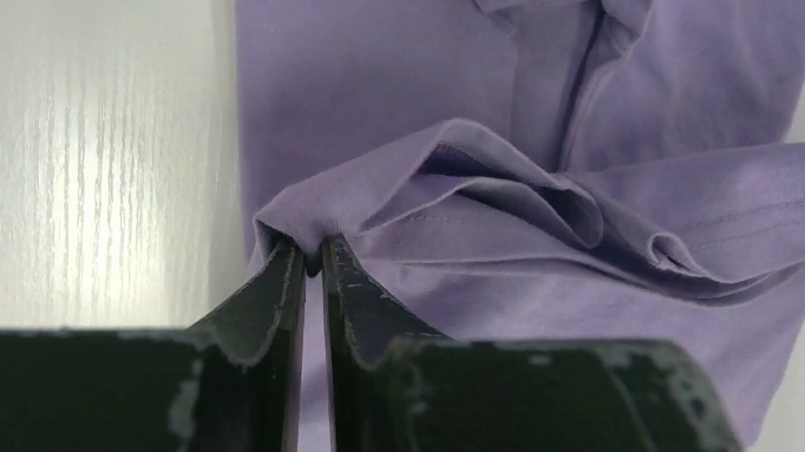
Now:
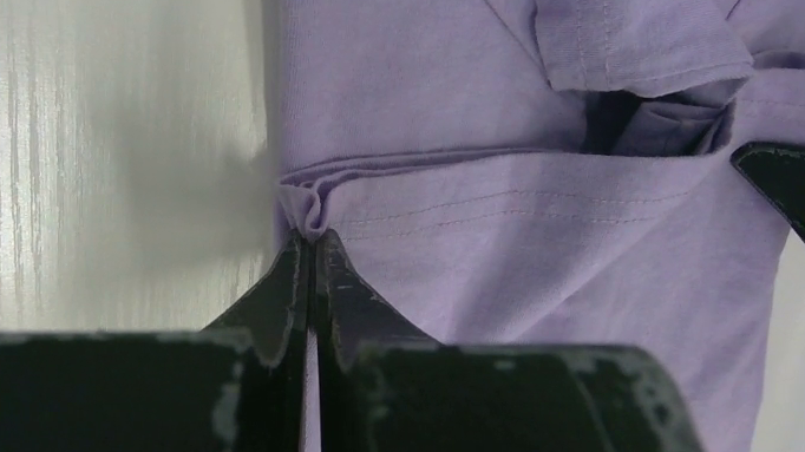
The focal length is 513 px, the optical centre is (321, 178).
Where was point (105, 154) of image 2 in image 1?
[102, 44]
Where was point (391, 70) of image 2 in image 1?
out of view
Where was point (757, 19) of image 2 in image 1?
out of view
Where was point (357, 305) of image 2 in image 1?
on the gripper
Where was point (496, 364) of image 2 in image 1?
on the gripper
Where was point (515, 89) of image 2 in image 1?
[443, 8]
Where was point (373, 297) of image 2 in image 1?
on the gripper
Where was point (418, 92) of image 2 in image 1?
[352, 7]
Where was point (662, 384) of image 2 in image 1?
on the gripper
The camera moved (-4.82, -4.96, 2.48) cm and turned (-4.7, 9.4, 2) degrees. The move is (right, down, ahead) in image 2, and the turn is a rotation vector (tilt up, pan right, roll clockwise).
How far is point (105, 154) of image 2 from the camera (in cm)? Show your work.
In image 1: (102, 44)
Lens distortion: small
With the camera's turn undone = (102, 44) rotated by (4.7, -9.4, -2) degrees = (-20, -7)
Parallax in y = -7 − 154 = -161 px
Pixels from centre = -7 − 178 = -185 px
Depth = (focal length × move down − pixels from centre × move ahead) / parallax = (513 × (-4.96) − (-185) × 2.48) / (-161) = (-2544.48 − (-458.8)) / (-161) = -2085.68 / (-161) = 13.0 cm
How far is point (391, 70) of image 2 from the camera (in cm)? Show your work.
In image 1: out of view, so can't triangulate
Depth by eye ≈ 14.4 cm
